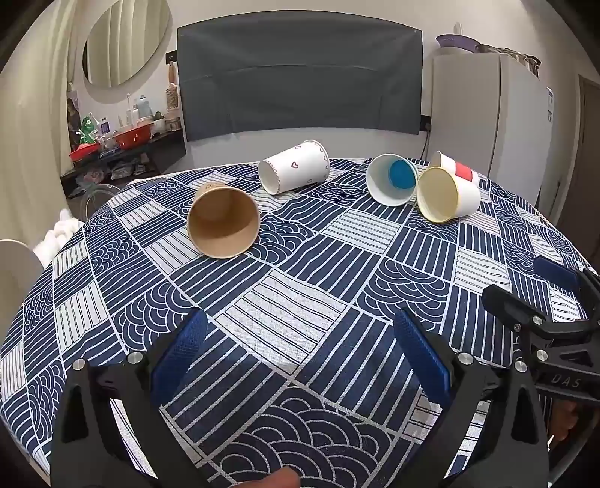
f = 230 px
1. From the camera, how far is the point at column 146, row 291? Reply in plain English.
The point at column 146, row 291 lies at roughly 17.9 cm from the camera.
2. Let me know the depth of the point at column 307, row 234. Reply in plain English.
The photo places the point at column 307, row 234 at a depth of 24.8 cm.
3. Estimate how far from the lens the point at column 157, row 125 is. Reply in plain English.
Along the camera's viewing axis, the point at column 157, row 125 is 79.7 cm out.
